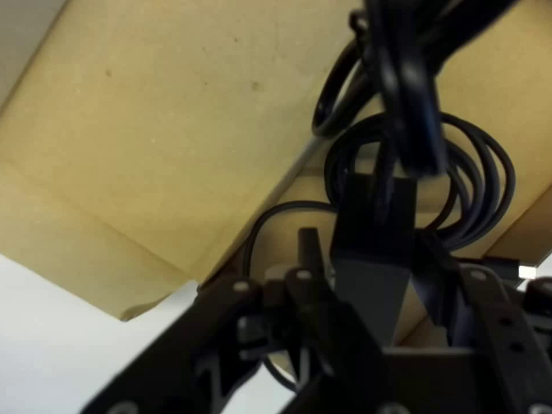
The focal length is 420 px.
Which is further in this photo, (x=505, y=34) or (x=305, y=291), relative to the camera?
(x=505, y=34)

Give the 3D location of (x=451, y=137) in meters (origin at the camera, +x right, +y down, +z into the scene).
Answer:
(0.092, -0.036, 0.218)

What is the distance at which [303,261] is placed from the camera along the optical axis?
0.137 metres

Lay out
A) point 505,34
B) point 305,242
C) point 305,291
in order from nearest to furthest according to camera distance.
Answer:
point 305,291 < point 305,242 < point 505,34

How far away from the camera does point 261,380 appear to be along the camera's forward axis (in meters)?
0.269

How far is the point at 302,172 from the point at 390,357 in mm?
151

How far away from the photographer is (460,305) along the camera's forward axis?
112mm

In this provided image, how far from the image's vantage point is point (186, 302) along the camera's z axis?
10.44 inches

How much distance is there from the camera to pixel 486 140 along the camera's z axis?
7.97 inches

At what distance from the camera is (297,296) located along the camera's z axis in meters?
0.114

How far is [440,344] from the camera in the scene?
0.229m

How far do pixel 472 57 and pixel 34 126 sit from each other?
210 mm

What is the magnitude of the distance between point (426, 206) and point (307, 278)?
0.129 meters

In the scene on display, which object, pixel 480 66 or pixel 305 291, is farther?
pixel 480 66

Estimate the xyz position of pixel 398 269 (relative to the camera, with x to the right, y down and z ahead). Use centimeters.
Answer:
(4.2, 2.1, 14.3)

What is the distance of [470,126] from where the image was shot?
0.201 metres

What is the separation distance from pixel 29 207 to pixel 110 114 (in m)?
0.059

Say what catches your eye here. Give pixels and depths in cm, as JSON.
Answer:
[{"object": "power pack", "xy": [371, 281], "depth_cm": 14.7}]
